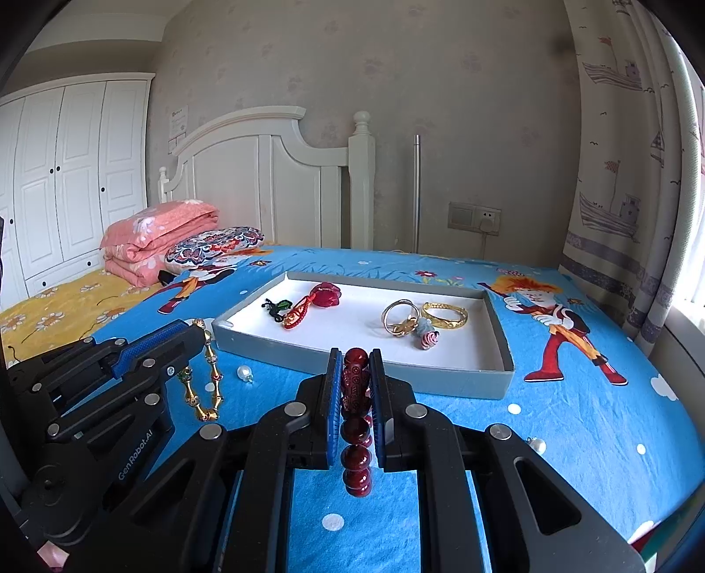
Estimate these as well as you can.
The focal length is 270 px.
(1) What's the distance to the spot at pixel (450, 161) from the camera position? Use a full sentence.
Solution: Seen from the camera, the spot at pixel (450, 161) lies at a depth of 0.784 m.
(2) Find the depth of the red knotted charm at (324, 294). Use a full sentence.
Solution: The picture puts the red knotted charm at (324, 294) at a depth of 0.355 m.
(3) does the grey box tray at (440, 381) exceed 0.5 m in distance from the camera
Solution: No.
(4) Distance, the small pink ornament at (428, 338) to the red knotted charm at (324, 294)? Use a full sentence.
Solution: distance from the small pink ornament at (428, 338) to the red knotted charm at (324, 294) is roughly 0.151 m
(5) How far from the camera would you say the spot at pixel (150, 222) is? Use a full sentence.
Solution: The spot at pixel (150, 222) appears at a camera distance of 0.900 m.
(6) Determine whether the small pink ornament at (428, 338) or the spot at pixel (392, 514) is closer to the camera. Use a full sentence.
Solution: Of the spot at pixel (392, 514) and the small pink ornament at (428, 338), the one nearer the lens is the spot at pixel (392, 514).
